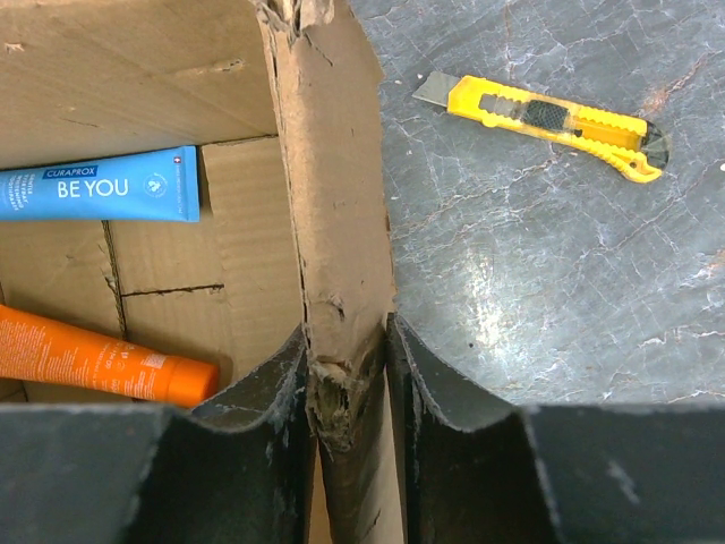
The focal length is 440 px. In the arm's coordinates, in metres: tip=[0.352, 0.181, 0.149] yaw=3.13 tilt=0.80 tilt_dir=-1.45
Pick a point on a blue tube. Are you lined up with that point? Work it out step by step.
Blue tube: pixel (102, 187)
Where the gripper would land if lowered vertically: (353, 326)
Error right in the picture ≈ -0.162 m
Error up in the picture ≈ 0.060 m
Picture right, in the arm's axes = (cos(yaw), sin(yaw)) = (cos(3.13), sin(3.13)) = (-1.000, 0.012)
Picture up, in the arm's axes = (-sin(yaw), cos(yaw)) = (-0.012, -1.000)
Move = error right × picture right + error up × picture up = -0.162 × (-1.000, 0.012) + 0.060 × (-0.012, -1.000) = (0.161, -0.062) m
Target = tip + move = (0.352, 0.181) + (0.161, -0.062) = (0.513, 0.119) m
Length of the move = √(0.161² + (-0.062)²) = 0.173 m
Lined up (within 0.02 m)? 0.173 ≥ 0.02, so no
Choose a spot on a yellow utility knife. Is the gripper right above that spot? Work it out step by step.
Yellow utility knife: pixel (549, 113)
Where the gripper would land if lowered vertically: (353, 326)
Error right in the picture ≈ 0.096 m
Error up in the picture ≈ 0.098 m
Picture right, in the arm's axes = (cos(yaw), sin(yaw)) = (cos(3.13), sin(3.13)) = (-1.000, 0.012)
Picture up, in the arm's axes = (-sin(yaw), cos(yaw)) = (-0.012, -1.000)
Move = error right × picture right + error up × picture up = 0.096 × (-1.000, 0.012) + 0.098 × (-0.012, -1.000) = (-0.097, -0.097) m
Target = tip + move = (0.352, 0.181) + (-0.097, -0.097) = (0.255, 0.084) m
Length of the move = √((-0.097)² + (-0.097)²) = 0.137 m
Lined up (within 0.02 m)? 0.137 ≥ 0.02, so no
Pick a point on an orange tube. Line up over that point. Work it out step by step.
Orange tube: pixel (102, 357)
Where the gripper would land if lowered vertically: (353, 326)
Error right in the picture ≈ -0.171 m
Error up in the picture ≈ -0.043 m
Picture right, in the arm's axes = (cos(yaw), sin(yaw)) = (cos(3.13), sin(3.13)) = (-1.000, 0.012)
Picture up, in the arm's axes = (-sin(yaw), cos(yaw)) = (-0.012, -1.000)
Move = error right × picture right + error up × picture up = -0.171 × (-1.000, 0.012) + (-0.043) × (-0.012, -1.000) = (0.172, 0.041) m
Target = tip + move = (0.352, 0.181) + (0.172, 0.041) = (0.524, 0.222) m
Length of the move = √(0.172² + 0.041²) = 0.177 m
Lined up already (within 0.02 m)? 0.177 ≥ 0.02, so no
